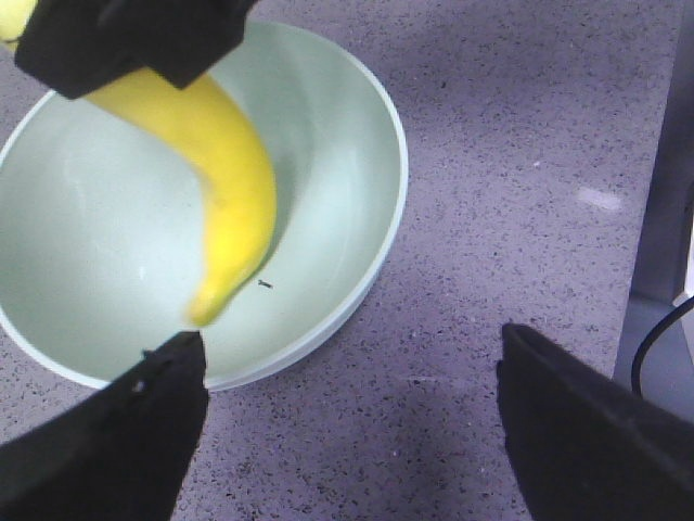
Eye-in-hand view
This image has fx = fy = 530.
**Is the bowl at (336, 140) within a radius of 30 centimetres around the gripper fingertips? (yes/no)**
yes

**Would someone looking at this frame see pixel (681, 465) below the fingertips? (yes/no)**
Yes.

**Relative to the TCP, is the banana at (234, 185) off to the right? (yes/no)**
no

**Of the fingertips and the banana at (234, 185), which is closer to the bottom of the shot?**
The fingertips are nearer the bottom of the shot than the banana at (234, 185).

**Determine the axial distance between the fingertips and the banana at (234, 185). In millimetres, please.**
Estimated 159 millimetres.

